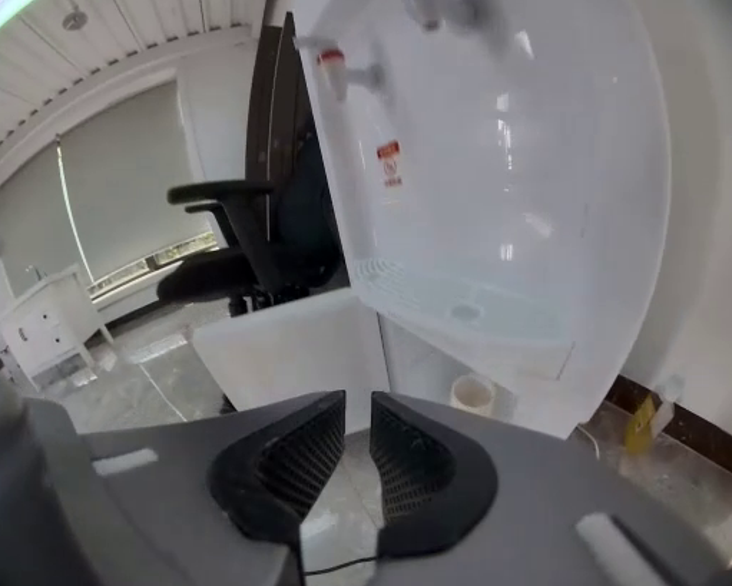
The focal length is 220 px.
For the dispenser at <523, 131> versus point <221, 235>, closer to the camera is the dispenser at <523, 131>.
The camera sees point <222, 131> at a depth of 63 inches.
The nearer to the camera, of point <447, 440> and point <343, 371>, is point <447, 440>.
The distance between the lens and point <272, 361> is 13 inches.
Measured from the camera, point <227, 106> is 60 inches away.
